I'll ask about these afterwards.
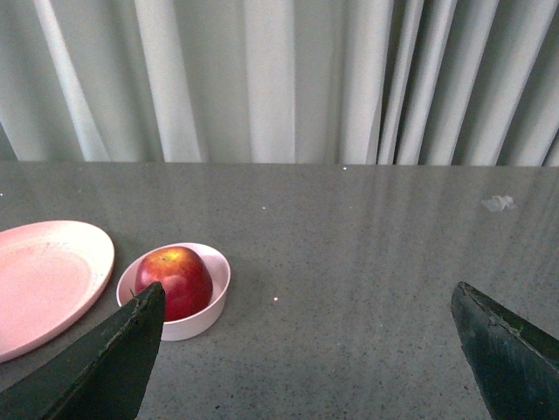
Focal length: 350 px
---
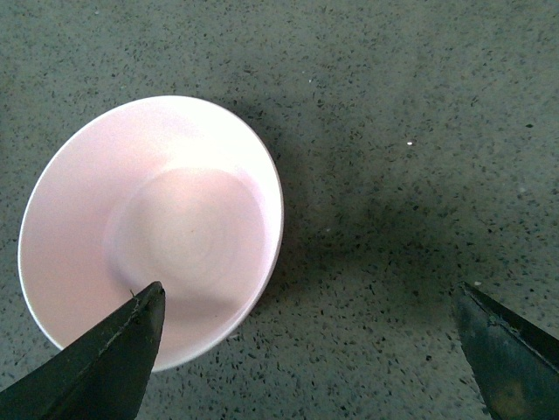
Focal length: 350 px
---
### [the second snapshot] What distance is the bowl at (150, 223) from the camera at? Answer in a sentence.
Its depth is about 7.4 inches.

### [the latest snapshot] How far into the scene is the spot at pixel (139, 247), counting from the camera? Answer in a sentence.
It's 7.2 inches away.

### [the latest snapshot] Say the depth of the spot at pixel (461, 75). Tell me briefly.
Close to 7.4 inches.

